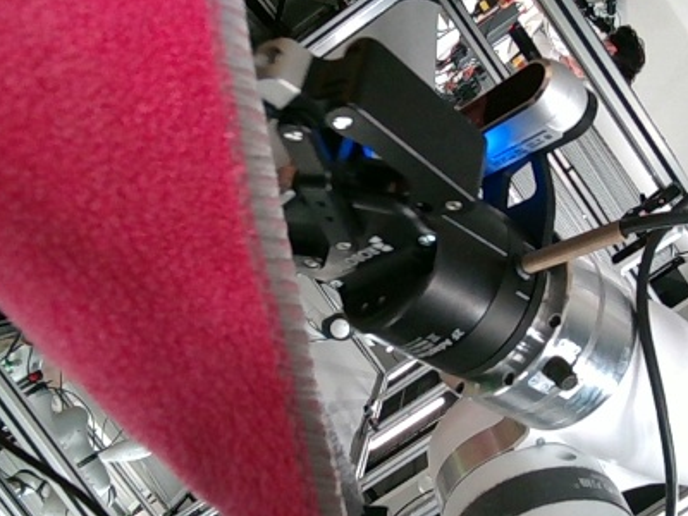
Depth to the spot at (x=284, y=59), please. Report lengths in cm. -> Roughly 24.5 cm
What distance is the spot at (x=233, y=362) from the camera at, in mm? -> Roughly 129 mm
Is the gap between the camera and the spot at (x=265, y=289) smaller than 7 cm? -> No
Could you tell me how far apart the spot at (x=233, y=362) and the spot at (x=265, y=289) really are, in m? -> Roughly 0.016 m
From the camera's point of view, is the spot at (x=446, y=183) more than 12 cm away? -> Yes
